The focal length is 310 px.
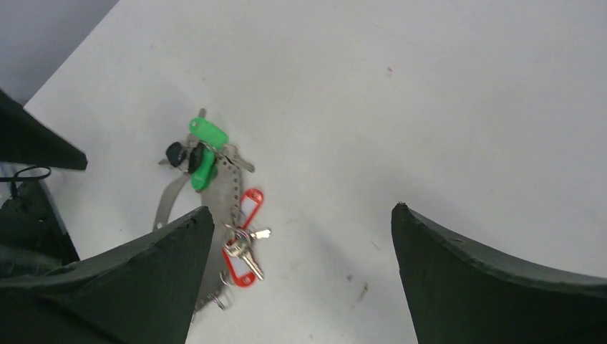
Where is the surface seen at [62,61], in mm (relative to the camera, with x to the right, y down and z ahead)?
(-467, -218, 591)

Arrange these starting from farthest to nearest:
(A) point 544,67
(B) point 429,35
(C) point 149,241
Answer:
(B) point 429,35
(A) point 544,67
(C) point 149,241

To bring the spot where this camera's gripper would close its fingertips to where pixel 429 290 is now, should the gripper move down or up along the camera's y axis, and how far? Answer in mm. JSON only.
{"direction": "down", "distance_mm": 21}

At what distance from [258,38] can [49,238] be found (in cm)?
38.0

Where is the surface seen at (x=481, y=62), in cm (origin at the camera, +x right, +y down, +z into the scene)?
(16.3, -10.3, 28.1)

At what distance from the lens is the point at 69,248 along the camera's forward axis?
0.401m

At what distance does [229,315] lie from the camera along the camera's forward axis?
0.296m

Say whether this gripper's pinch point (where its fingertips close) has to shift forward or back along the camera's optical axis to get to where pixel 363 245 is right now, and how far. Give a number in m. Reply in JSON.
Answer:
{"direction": "forward", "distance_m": 0.122}

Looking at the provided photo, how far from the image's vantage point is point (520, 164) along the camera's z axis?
0.247 meters

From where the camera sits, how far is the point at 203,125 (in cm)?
35.0

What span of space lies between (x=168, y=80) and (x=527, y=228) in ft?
1.449

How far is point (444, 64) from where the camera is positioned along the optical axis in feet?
0.963

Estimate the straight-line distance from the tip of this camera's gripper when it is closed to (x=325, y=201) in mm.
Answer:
148

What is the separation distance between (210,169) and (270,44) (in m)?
0.169

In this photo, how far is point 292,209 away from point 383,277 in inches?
4.12

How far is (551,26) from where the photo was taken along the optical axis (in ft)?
0.881

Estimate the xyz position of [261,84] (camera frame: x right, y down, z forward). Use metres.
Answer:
(-0.050, -0.106, 0.365)

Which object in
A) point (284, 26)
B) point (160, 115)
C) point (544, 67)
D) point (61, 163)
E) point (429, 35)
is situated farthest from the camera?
point (160, 115)

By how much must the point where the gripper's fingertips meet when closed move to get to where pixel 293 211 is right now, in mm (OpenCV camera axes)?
(-9, 19, 155)

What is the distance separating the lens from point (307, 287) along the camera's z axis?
0.912 ft

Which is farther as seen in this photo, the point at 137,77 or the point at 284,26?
the point at 137,77

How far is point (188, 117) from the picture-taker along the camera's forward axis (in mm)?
391

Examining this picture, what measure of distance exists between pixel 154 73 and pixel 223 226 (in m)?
0.268

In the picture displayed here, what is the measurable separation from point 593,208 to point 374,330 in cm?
18.6

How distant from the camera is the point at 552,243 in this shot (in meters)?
0.225

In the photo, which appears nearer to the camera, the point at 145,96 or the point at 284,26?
the point at 284,26
